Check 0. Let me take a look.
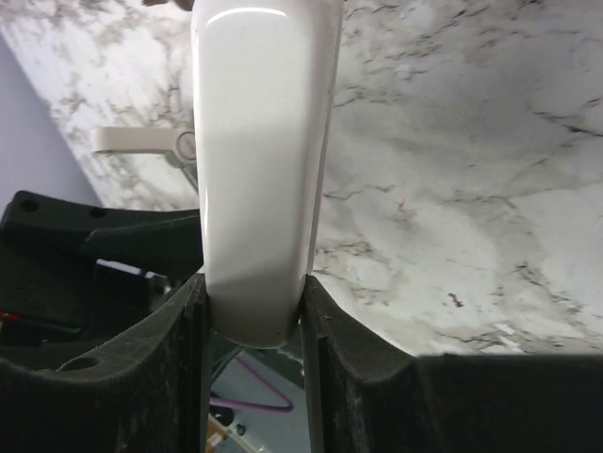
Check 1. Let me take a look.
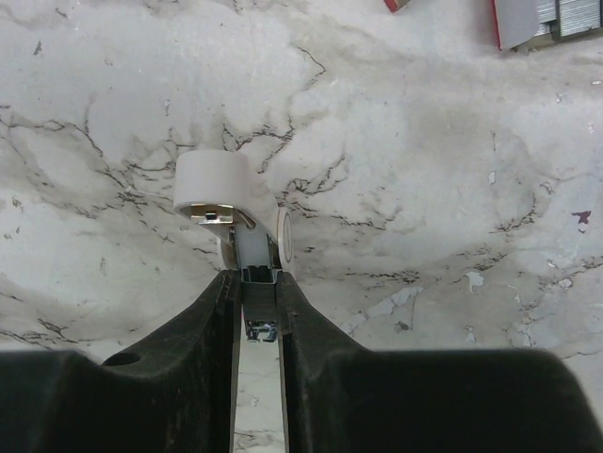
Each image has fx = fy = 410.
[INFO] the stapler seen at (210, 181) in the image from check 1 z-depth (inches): 4
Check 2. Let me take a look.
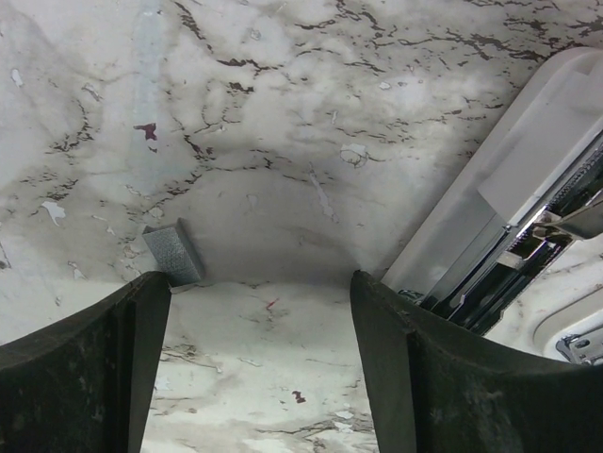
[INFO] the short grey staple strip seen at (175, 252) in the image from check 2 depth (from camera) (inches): 6
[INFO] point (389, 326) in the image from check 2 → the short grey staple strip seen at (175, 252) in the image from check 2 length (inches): 3
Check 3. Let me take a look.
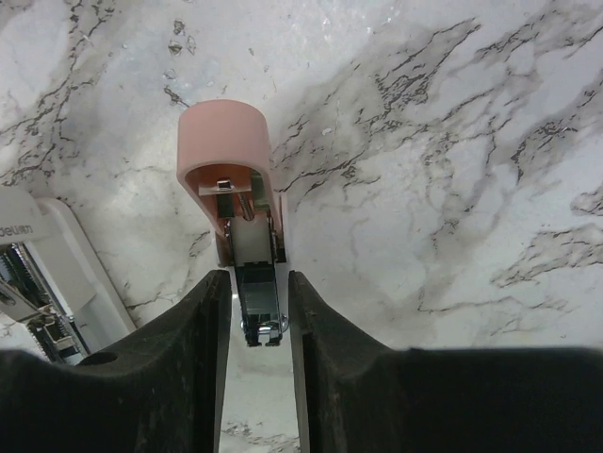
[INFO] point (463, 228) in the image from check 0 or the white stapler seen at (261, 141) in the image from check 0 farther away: point (463, 228) in the image from check 0
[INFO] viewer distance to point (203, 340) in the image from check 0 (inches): 5
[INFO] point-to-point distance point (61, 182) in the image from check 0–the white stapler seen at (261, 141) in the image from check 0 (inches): 26
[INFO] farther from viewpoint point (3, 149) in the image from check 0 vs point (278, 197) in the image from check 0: point (3, 149) in the image from check 0
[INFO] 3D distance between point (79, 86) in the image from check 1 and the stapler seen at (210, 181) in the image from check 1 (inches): 4
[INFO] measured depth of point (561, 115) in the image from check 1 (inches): 6
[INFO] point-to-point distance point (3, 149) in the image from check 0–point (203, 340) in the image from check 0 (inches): 25
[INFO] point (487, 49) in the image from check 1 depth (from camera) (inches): 6
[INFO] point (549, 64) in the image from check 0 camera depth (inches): 5
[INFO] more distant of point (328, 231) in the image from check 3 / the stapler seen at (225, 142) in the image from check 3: point (328, 231) in the image from check 3
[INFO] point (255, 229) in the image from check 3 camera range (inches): 6
